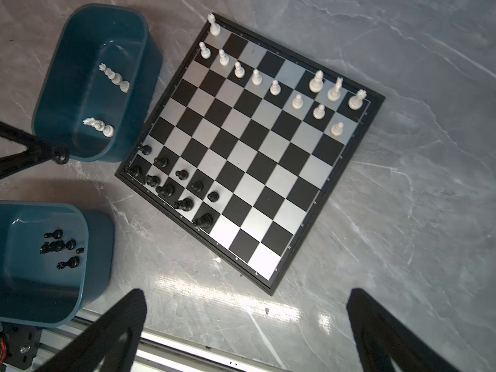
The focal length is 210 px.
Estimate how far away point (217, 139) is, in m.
0.337
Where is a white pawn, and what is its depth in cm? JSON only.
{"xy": [355, 102], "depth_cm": 30.2}
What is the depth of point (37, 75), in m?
0.442
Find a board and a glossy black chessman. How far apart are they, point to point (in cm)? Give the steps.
Board: pixel (266, 155), depth ≈ 32.2 cm
Glossy black chessman: pixel (72, 264), depth ≈ 36.2 cm
Offset in the image plane ≈ 37.5 cm
Depth offset = 36.2 − 32.2 = 4.0 cm
Total distance = √(offset in the image plane² + depth offset²) = √(37.5² + 4.0²) = 37.7 cm
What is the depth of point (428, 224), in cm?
29.5
